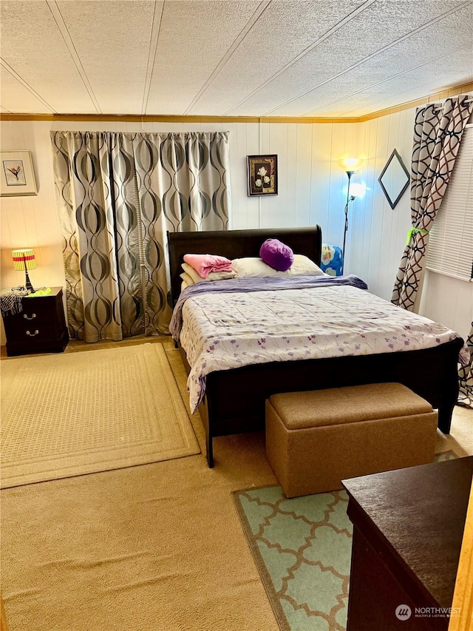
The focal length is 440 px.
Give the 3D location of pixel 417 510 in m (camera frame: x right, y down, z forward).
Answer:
(0.35, 0.38, 0.85)

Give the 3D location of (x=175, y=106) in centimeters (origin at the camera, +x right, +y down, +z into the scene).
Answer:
(-54, -187, 388)

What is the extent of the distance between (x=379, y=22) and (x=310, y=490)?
90.2 inches

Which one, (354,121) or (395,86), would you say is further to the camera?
(354,121)

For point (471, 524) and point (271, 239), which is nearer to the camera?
point (471, 524)

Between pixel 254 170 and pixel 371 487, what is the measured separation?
4.33 metres

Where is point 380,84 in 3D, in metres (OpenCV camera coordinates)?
(1.08, -1.73, 3.26)

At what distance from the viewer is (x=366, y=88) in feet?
11.1

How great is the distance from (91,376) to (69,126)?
246cm

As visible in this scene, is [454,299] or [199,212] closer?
[454,299]

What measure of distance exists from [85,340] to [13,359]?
0.75 meters

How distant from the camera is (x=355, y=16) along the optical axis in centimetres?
193

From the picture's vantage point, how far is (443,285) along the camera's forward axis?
12.3ft

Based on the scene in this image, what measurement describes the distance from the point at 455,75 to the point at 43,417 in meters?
3.79

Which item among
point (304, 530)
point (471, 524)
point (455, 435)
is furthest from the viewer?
point (455, 435)

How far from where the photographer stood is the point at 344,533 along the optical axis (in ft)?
6.59

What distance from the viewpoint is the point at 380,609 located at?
87 cm

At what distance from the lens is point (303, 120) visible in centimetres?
478

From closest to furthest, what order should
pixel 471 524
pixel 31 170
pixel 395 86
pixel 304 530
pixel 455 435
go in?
pixel 471 524
pixel 304 530
pixel 455 435
pixel 395 86
pixel 31 170

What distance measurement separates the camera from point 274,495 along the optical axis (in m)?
2.28

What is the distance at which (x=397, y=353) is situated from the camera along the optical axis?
265 cm

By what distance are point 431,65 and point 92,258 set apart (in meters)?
3.41

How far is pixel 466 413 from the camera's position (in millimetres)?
3059
